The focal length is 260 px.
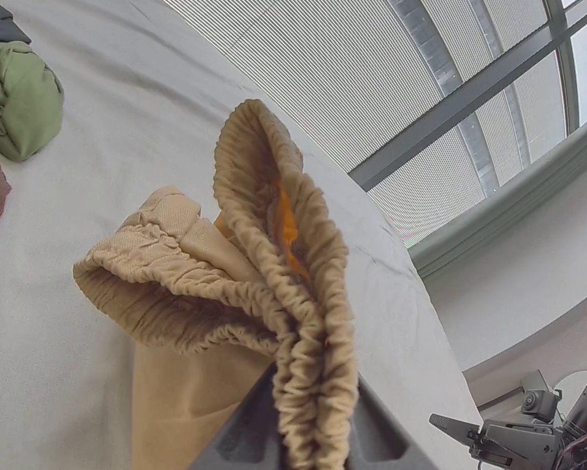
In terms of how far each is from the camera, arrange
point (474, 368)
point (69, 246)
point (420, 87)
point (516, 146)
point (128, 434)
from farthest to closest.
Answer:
point (474, 368)
point (516, 146)
point (420, 87)
point (69, 246)
point (128, 434)

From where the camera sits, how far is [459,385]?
29.81 inches

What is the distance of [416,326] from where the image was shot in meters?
0.73

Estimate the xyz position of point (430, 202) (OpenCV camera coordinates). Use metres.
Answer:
(0.896, -0.212, 1.578)

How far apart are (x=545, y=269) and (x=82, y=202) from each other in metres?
2.29

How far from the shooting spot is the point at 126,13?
41.9 cm

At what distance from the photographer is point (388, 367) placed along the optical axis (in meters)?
0.45

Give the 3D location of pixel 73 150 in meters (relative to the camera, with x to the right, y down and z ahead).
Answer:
(-0.222, -0.082, 0.211)

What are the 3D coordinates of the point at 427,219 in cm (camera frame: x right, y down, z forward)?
(92.0, -10.4, 167.7)

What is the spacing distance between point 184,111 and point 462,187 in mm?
1724

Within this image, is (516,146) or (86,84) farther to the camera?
(516,146)

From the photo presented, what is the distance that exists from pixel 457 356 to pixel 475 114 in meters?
1.62

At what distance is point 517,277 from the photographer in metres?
1.49

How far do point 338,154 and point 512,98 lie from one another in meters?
1.11

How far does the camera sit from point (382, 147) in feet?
4.59

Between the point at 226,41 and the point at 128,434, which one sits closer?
the point at 128,434

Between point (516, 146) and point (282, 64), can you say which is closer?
point (282, 64)

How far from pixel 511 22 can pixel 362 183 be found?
1292 mm

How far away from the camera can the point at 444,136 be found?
49.86 inches

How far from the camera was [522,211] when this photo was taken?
151.7 centimetres

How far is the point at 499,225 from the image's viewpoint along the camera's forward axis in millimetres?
1592

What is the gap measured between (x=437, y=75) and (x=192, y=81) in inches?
49.70

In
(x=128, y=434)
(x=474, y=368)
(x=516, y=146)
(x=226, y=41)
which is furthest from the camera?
(x=474, y=368)
